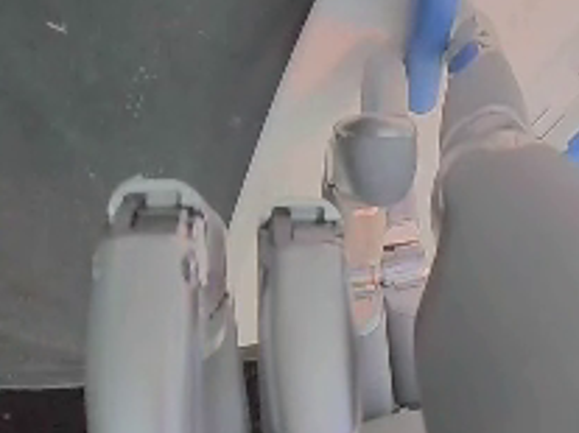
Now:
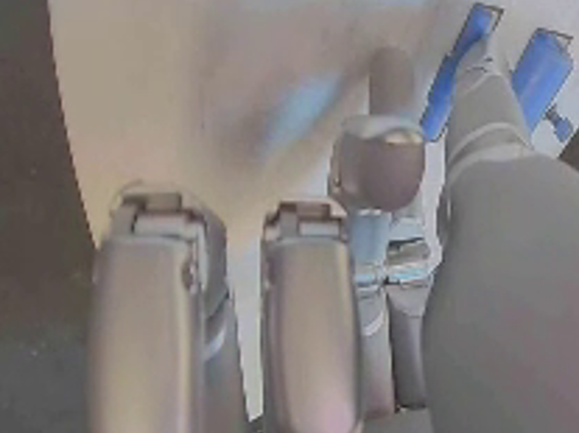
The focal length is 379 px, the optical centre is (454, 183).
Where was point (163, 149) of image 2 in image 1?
[377, 46]
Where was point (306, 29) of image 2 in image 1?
[503, 10]
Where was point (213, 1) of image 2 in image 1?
out of view
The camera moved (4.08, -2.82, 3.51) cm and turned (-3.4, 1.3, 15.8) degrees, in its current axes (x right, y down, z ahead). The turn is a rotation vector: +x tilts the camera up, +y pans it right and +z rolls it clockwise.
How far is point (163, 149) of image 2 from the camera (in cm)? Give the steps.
Match in image 1: (377, 46)
Lens distortion: too large to triangulate
Depth: about 8.6 cm
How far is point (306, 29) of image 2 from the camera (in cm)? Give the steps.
Match in image 1: (503, 10)
Lens distortion: too large to triangulate
Depth: about 9.8 cm
